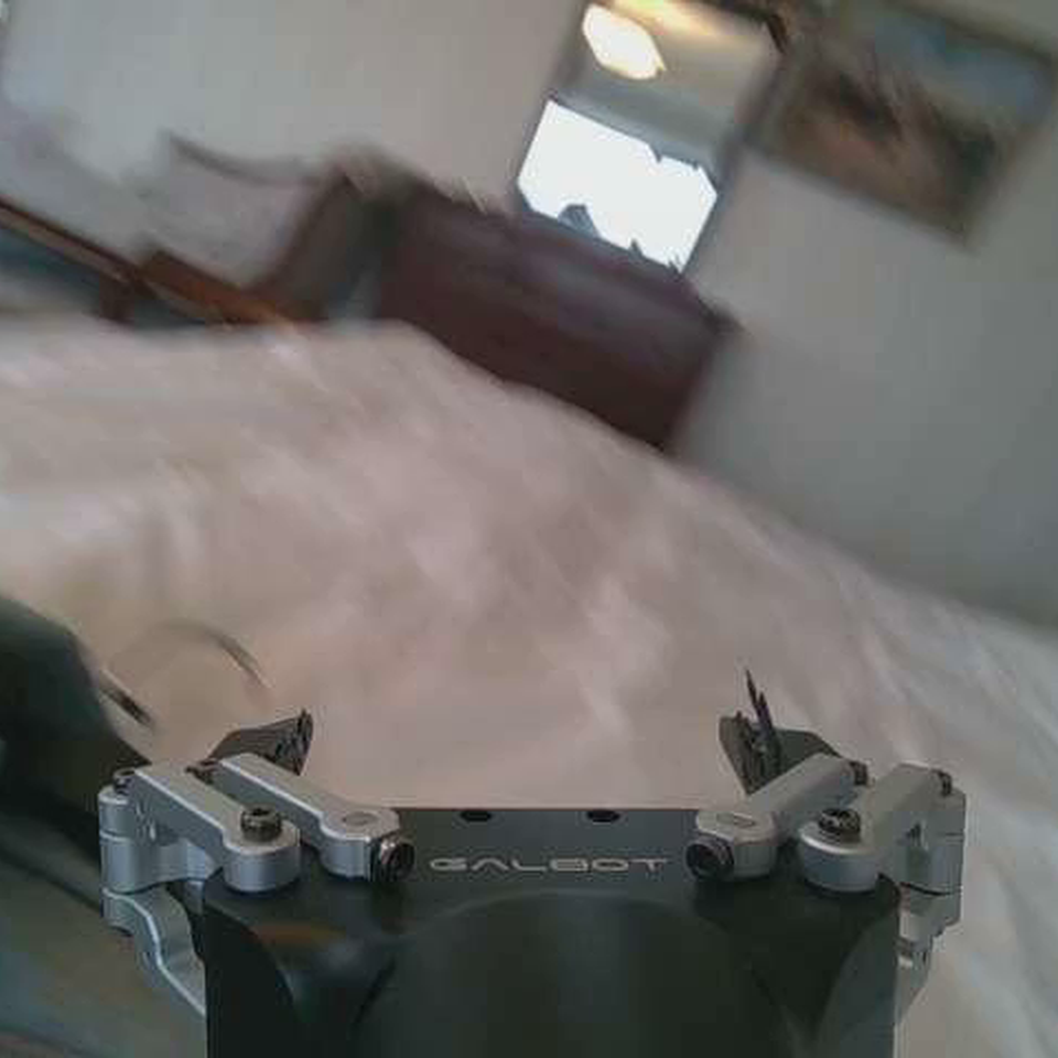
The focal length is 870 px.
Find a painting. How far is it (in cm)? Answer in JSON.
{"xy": [911, 104], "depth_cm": 283.1}
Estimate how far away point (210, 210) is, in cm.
295.0
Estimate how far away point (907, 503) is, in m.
3.141
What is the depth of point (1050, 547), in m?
3.045
